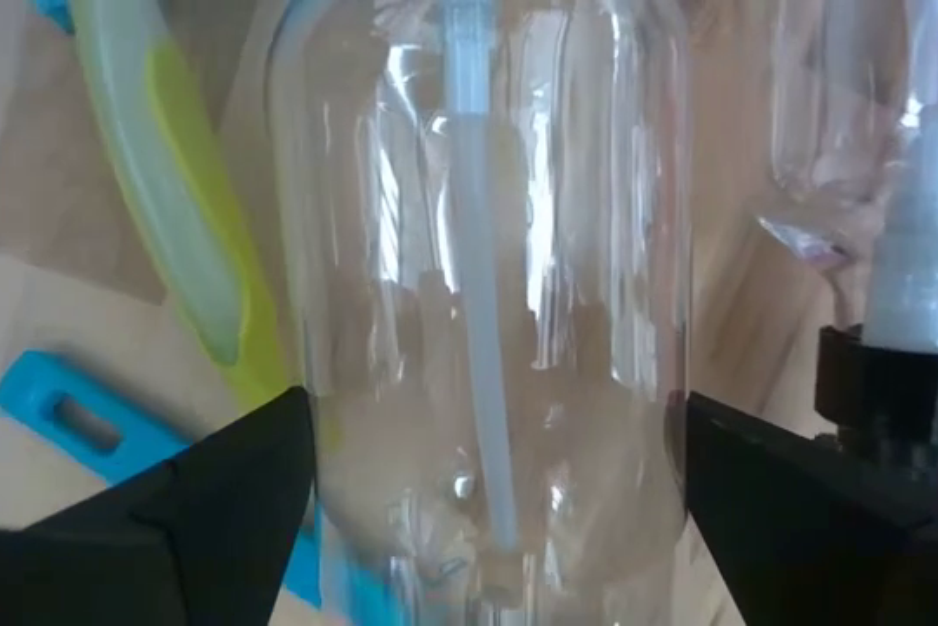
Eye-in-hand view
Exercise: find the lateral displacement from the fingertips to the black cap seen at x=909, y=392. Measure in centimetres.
Estimate: 8.6 cm to the right.
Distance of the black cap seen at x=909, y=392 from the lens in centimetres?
Looks like 11.5 cm.
